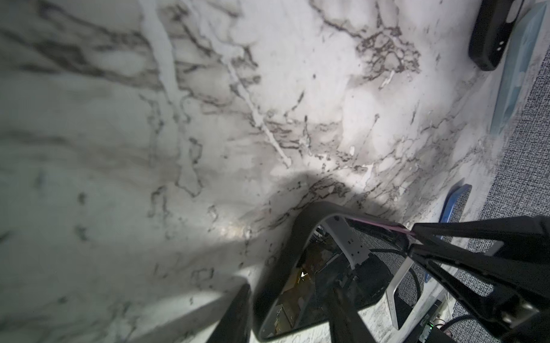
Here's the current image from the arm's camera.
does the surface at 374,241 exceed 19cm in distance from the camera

No

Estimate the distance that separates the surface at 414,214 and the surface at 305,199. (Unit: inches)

The surface at 414,214 and the surface at 305,199 are 6.6in apart.

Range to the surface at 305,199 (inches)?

The surface at 305,199 lies at roughly 4.0in from the camera.

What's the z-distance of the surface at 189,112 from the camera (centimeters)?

The camera is separated from the surface at 189,112 by 6.3cm.

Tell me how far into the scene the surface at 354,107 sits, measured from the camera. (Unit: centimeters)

From the viewpoint of this photo, the surface at 354,107 is 10.4cm away.

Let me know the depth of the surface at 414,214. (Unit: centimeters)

In this image, the depth of the surface at 414,214 is roughly 20.1cm.

